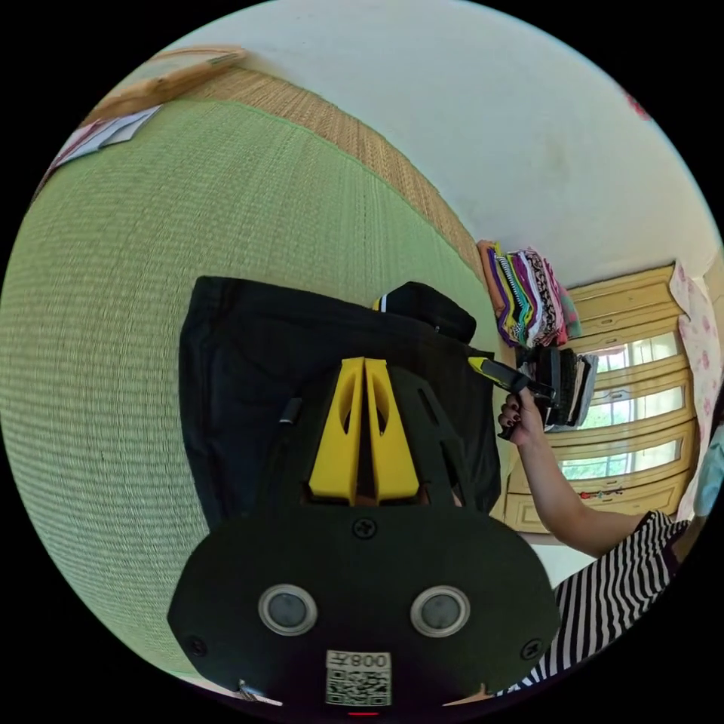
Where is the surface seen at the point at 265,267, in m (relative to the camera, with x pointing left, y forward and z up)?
(0.086, 0.157, 0.088)

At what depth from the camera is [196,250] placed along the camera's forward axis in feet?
0.381

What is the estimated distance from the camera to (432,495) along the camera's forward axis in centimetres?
5.9

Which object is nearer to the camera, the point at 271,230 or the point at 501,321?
the point at 271,230

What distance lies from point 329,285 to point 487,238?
0.972m

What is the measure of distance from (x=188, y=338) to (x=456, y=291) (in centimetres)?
50.2

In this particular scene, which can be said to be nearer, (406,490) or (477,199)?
(406,490)

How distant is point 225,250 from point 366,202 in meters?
0.230

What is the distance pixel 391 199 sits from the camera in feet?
1.027

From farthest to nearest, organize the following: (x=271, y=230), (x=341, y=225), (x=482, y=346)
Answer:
(x=482, y=346) > (x=341, y=225) > (x=271, y=230)

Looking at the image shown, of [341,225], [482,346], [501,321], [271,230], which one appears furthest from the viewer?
[501,321]

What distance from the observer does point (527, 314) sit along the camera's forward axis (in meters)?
0.666

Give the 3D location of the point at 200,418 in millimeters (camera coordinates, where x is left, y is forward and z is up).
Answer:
(108, 113, -31)

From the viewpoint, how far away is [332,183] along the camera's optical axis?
0.218 meters

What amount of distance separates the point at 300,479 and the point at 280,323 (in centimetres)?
11.6

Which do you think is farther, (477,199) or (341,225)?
(477,199)

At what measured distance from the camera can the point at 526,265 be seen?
0.658 meters

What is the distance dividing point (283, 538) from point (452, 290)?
50.0 centimetres

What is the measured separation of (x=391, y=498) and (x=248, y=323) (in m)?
0.137

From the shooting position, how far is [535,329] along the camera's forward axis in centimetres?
66.7

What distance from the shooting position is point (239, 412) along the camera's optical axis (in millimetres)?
128

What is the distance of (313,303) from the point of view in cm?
16.2

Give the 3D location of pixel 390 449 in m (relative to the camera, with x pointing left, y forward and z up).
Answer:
(-0.009, 0.076, -0.029)
